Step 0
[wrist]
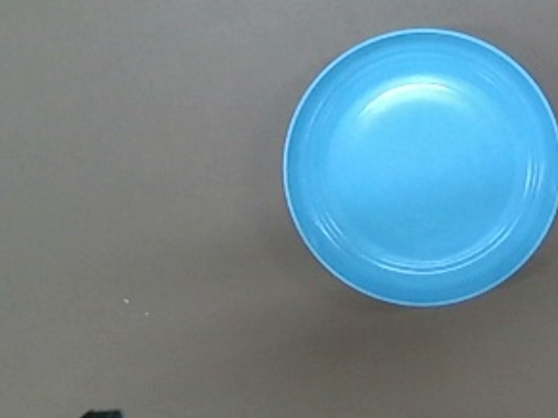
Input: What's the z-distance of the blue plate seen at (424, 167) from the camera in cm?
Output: 53.2
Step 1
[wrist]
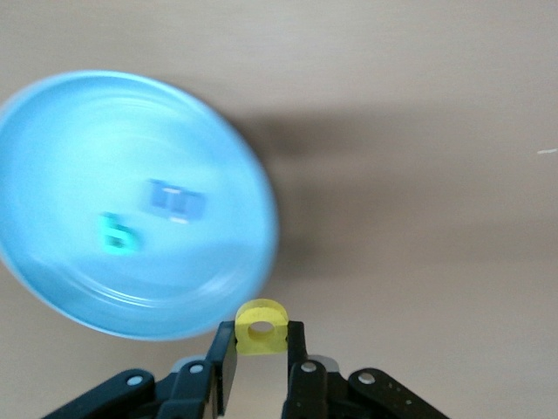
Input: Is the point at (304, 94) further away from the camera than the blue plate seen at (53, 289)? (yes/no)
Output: No.
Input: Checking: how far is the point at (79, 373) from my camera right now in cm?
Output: 31.4
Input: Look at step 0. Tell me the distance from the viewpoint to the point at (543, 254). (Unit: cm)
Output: 53.8
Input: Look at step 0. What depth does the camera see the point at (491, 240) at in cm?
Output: 53.1
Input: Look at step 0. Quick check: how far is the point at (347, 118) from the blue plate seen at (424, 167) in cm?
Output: 6.6
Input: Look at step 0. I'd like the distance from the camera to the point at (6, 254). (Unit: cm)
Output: 59.4
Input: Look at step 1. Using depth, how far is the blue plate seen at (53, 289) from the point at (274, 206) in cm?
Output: 18.3
